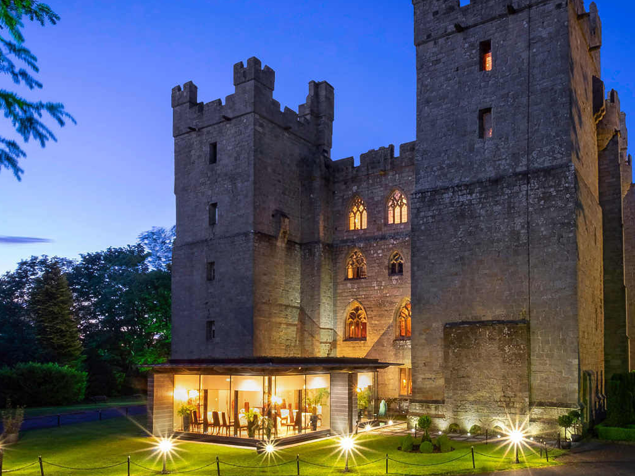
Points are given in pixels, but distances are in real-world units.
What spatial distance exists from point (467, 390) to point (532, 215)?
737 centimetres

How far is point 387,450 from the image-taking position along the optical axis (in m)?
17.8

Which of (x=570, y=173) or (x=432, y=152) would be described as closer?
(x=570, y=173)

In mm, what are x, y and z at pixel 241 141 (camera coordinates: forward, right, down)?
(29770, -3904, -5218)

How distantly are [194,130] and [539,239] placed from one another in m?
20.8

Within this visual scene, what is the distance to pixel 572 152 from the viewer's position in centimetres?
1938

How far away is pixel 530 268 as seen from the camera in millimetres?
19594

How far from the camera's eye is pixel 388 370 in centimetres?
2732

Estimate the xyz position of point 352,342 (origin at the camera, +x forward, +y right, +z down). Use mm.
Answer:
(29762, 2102, 5954)

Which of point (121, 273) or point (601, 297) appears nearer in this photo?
point (601, 297)

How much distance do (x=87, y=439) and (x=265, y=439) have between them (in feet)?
28.3

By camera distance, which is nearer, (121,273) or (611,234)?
(611,234)

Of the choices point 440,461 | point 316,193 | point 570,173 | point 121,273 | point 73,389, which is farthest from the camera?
point 121,273

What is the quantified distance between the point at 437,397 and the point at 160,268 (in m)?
40.6

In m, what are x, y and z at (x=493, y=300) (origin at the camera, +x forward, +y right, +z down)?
(20.42, 7.16, 2.51)

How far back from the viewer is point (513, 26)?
2147 centimetres

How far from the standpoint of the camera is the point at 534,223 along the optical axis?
19.7m

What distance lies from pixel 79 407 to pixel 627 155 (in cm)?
3918

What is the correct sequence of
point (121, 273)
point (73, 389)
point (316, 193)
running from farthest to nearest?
point (121, 273) > point (73, 389) > point (316, 193)

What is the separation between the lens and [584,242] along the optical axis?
19.7 metres

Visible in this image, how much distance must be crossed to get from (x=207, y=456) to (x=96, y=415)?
17.6 meters

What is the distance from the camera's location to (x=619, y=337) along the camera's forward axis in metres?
21.6

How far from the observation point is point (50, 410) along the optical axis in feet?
119
